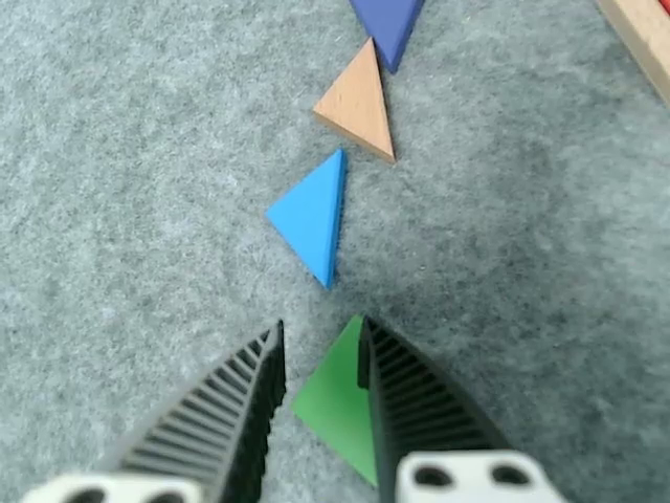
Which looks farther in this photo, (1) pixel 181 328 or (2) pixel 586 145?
(1) pixel 181 328

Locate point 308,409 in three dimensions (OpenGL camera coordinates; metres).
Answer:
(-0.008, -0.047, -0.141)

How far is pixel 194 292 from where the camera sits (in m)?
0.176

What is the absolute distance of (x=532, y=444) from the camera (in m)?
0.130

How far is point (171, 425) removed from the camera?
8.7 cm

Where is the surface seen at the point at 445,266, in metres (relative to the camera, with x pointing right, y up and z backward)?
(0.035, -0.005, -0.149)

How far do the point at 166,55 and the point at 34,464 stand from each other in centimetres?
17.5

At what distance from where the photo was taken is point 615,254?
134 mm

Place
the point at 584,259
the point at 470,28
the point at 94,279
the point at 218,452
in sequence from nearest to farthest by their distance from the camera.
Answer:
the point at 218,452 → the point at 584,259 → the point at 470,28 → the point at 94,279

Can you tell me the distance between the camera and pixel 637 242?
0.438 ft

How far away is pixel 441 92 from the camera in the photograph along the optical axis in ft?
0.534

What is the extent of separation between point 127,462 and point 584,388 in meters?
0.115

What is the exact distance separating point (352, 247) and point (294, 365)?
1.72 inches

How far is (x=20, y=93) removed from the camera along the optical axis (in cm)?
23.5

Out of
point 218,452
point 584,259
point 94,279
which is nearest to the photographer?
point 218,452

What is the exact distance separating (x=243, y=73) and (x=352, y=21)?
0.048 metres

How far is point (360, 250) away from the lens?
0.159 meters

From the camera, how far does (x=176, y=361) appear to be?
6.77 inches

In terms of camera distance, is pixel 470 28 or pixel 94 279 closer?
pixel 470 28

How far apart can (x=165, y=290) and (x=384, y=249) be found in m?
0.086

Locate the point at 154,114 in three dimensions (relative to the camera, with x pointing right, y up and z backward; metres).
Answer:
(-0.077, 0.058, -0.203)

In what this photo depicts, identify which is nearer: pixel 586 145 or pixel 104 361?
pixel 586 145

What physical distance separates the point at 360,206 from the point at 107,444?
12.7 cm
